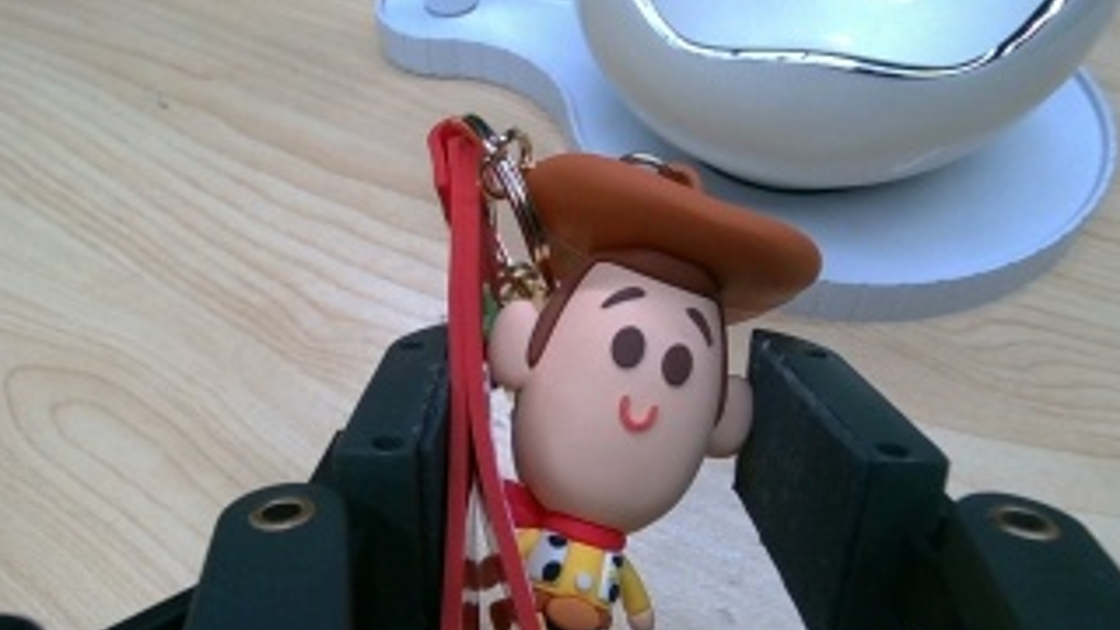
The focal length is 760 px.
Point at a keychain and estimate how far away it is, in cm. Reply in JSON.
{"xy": [663, 264], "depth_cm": 8.8}
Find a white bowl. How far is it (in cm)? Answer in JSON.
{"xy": [827, 64], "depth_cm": 16.0}
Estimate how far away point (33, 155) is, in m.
0.27
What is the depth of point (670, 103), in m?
0.19
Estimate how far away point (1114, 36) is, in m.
0.28
